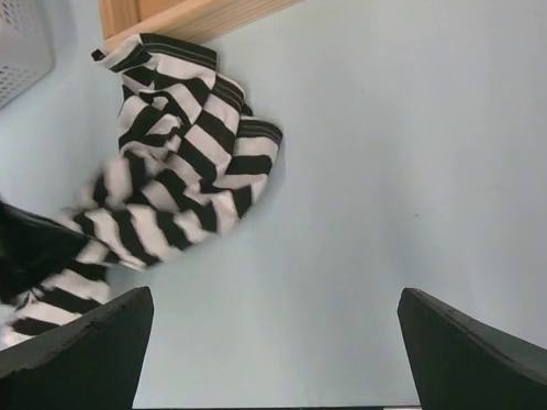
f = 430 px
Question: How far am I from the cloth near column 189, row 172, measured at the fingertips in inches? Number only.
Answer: 11.8

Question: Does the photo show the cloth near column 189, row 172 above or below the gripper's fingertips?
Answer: above

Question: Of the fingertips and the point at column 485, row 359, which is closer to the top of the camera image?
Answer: the fingertips

